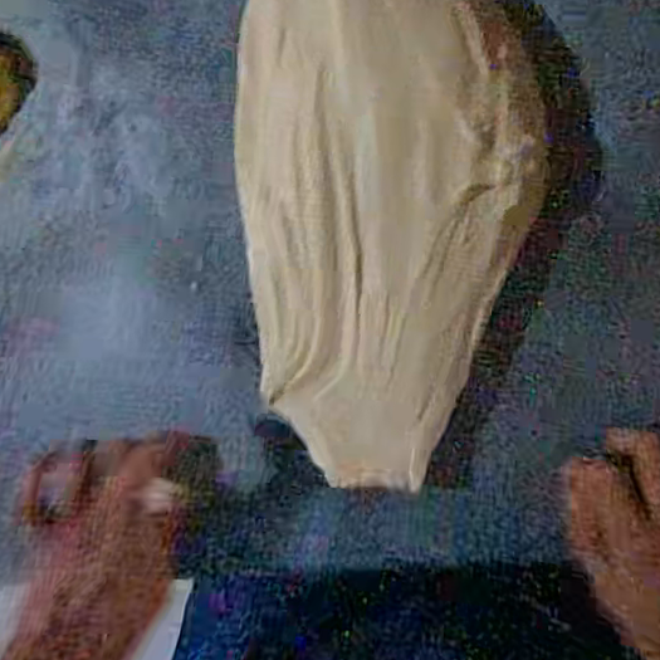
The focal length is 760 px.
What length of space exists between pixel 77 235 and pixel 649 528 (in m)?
0.396

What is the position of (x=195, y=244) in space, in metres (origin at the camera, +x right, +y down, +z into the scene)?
(-0.087, -0.059, 0.499)

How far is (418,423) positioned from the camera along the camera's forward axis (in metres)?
0.472

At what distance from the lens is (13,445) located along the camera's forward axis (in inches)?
20.26

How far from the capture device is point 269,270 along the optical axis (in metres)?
0.484

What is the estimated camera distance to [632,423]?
480 millimetres

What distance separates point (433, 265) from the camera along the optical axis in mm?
456

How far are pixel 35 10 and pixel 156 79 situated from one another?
0.318 ft

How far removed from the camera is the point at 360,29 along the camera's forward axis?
431 millimetres

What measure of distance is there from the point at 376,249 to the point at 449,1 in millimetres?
161

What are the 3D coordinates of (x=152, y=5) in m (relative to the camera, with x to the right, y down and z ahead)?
(-0.123, -0.224, 0.494)

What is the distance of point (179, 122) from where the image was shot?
1.637 ft

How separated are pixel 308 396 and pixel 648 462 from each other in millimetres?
207

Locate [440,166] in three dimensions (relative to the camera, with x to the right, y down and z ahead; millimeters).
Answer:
(67, -99, 441)

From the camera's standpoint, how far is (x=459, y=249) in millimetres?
453

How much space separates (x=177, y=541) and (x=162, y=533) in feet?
0.033

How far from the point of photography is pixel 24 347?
0.512m

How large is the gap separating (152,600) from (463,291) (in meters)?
0.254

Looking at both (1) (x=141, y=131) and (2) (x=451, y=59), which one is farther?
(1) (x=141, y=131)

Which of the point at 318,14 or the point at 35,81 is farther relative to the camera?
the point at 35,81

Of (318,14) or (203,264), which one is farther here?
(203,264)
